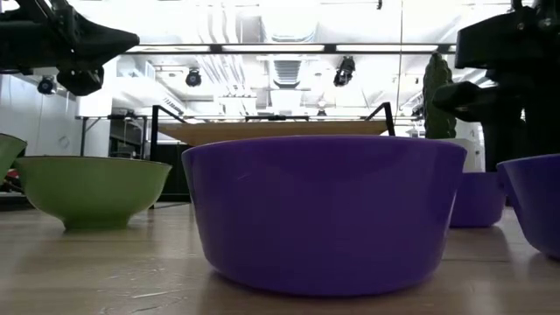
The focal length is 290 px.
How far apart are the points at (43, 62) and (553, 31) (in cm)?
51.5
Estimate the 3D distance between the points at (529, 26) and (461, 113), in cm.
15.1
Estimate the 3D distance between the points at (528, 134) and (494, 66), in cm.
6.7
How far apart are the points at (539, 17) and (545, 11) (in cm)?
0.4
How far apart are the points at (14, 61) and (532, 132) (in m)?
0.551
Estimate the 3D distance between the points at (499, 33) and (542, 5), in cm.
2.6
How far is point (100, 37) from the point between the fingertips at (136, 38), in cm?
4.4
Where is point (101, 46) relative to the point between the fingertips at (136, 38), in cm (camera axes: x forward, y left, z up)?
-2.9, 3.1, -2.2
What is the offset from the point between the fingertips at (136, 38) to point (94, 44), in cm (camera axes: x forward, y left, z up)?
-3.7, 3.5, -2.2
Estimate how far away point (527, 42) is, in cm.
20.5
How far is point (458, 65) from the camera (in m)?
0.246
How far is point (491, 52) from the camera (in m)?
0.217
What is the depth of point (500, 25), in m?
0.211
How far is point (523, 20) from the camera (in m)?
0.197
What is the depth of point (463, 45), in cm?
24.1
